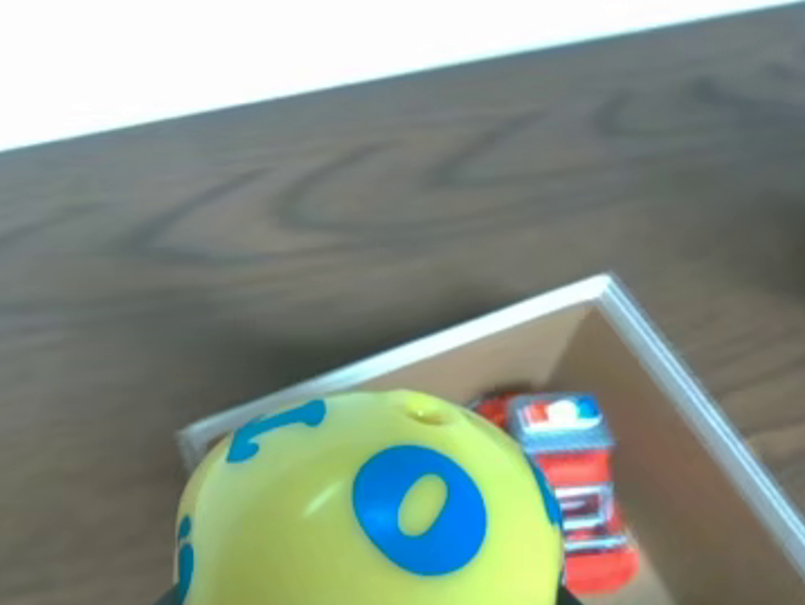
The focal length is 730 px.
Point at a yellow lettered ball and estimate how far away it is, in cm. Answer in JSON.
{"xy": [367, 525], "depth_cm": 7.4}
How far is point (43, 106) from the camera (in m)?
0.446
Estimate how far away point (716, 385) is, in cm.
40.4
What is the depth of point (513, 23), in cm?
52.2
